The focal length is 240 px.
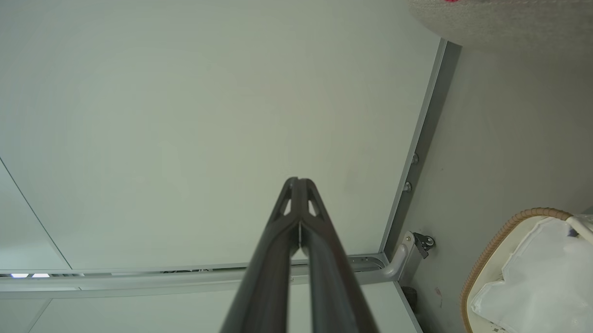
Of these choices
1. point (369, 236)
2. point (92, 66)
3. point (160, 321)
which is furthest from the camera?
point (369, 236)

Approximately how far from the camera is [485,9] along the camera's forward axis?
0.624ft

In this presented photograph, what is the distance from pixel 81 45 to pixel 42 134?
0.880ft

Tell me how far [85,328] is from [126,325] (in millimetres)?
119

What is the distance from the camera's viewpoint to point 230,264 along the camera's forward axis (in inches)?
34.94

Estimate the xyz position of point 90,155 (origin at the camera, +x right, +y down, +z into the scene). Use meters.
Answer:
(-0.556, -0.030, 0.616)

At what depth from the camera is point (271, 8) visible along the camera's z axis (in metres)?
0.512

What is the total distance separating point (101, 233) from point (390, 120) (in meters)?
0.971

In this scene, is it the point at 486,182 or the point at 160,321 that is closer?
the point at 486,182

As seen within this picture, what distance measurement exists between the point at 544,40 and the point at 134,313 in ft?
3.359

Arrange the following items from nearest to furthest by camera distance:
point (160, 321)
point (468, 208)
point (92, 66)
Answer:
point (92, 66)
point (468, 208)
point (160, 321)

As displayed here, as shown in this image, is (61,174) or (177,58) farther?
(61,174)

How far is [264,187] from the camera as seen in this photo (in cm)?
73.9

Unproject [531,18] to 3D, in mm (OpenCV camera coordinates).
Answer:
(166, -105, 160)

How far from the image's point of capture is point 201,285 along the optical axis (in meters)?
0.798

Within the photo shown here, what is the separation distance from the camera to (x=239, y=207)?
0.766 meters

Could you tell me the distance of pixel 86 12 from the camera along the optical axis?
18.46 inches

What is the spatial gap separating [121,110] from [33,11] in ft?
0.840

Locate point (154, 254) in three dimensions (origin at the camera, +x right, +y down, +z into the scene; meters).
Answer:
(-0.500, 0.310, 0.822)

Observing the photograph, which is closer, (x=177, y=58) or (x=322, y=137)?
(x=177, y=58)

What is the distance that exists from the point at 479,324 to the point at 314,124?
21.29 inches

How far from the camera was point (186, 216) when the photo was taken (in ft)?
2.478

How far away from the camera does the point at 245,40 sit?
0.537 metres
